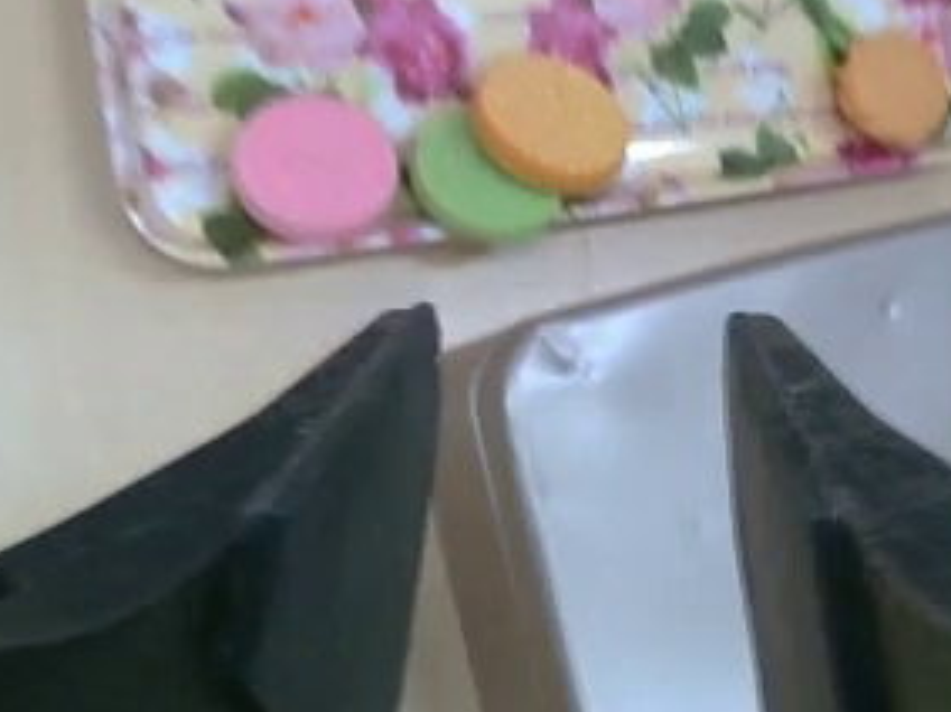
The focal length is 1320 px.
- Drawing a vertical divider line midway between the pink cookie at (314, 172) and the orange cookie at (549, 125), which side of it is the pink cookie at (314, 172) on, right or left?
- Left.
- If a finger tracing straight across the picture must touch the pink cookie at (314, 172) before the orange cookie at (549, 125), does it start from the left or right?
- Left.
